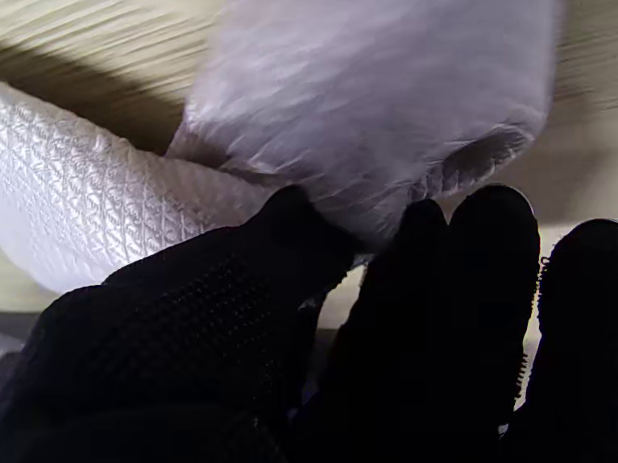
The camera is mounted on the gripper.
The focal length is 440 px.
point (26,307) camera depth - 10 in.
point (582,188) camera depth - 5 in.
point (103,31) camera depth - 3 in.
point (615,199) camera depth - 5 in.
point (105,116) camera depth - 4 in.
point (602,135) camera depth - 4 in.
